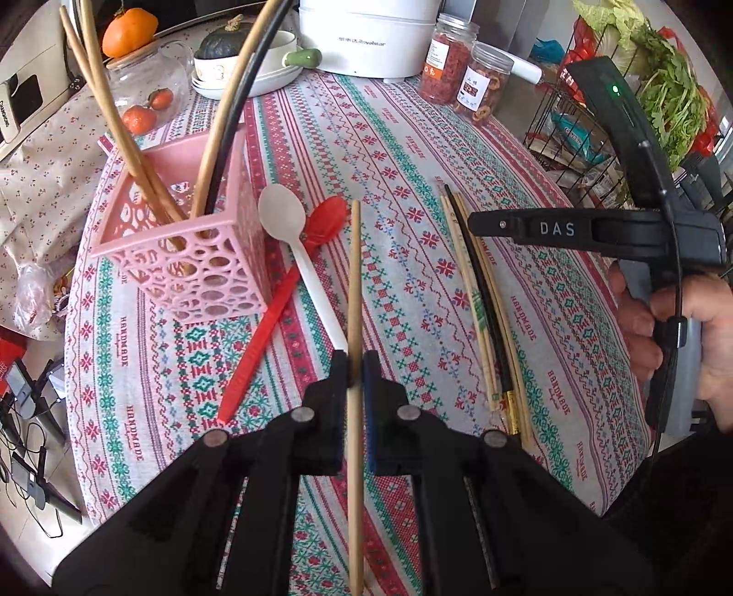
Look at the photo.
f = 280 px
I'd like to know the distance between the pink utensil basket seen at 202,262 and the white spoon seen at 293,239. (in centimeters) approx 9cm
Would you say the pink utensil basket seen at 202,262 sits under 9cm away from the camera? Nope.
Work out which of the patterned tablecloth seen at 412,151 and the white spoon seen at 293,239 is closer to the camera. Pretty sure it's the white spoon.
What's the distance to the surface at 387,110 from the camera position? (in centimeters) Depth: 32cm.
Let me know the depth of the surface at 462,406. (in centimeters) Depth: 17cm.
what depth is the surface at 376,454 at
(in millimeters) Roughly 65mm.
